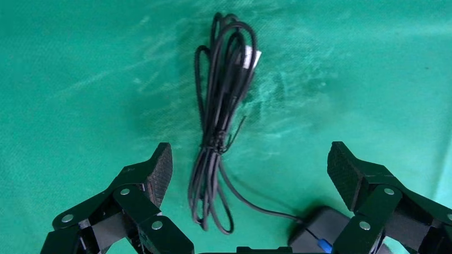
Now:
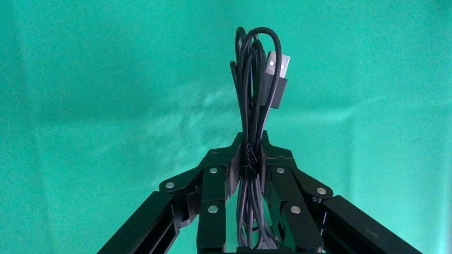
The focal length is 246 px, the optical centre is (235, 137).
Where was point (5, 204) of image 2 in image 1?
out of view
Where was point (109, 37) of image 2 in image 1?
out of view
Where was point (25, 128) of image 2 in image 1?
out of view
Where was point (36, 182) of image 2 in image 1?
out of view
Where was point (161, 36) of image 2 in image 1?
out of view
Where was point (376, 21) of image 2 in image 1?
out of view
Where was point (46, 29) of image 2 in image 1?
out of view
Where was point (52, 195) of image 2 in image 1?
[3, 144]
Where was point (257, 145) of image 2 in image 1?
on the gripper
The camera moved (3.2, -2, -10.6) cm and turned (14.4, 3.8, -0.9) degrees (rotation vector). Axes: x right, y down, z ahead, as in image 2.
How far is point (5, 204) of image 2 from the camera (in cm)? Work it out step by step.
Match in image 1: out of view, so can't triangulate
Estimated depth ≈ 22.3 cm
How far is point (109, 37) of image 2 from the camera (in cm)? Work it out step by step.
Match in image 1: out of view, so can't triangulate
Estimated depth ≈ 22.7 cm
